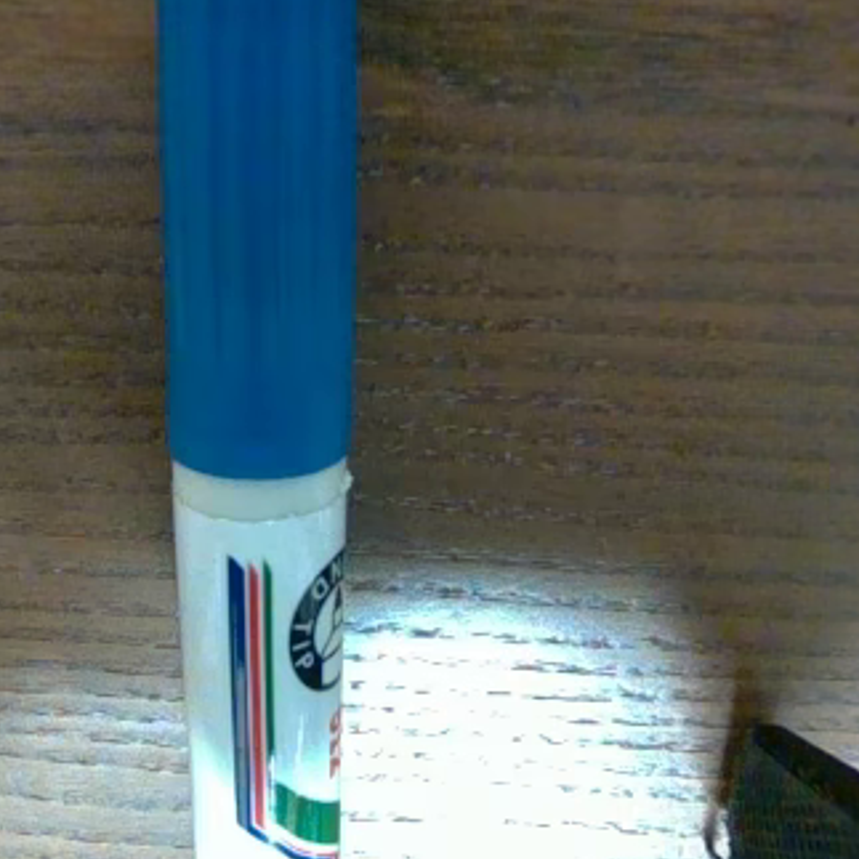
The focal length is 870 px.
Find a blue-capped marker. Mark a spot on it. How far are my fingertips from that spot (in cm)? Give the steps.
Where the fingertips would meet: at (317, 765), depth ~ 9.5 cm
Blue-capped marker: at (256, 33), depth ~ 5.8 cm
Ahead = object depth - fingertip depth = 5.8 - 9.5 = -3.7 cm
Right of the fingertips ~ -0.4 cm
Down from the fingertips ~ -6.2 cm
Total distance = sqrt(ahead**2 + right**2 + down**2) = sqrt((-3.7)**2 + (-0.4)**2 + (-6.2)**2) = 7.2 cm
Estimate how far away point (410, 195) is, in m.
0.075
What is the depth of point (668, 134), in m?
0.072
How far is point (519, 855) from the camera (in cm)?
10.1
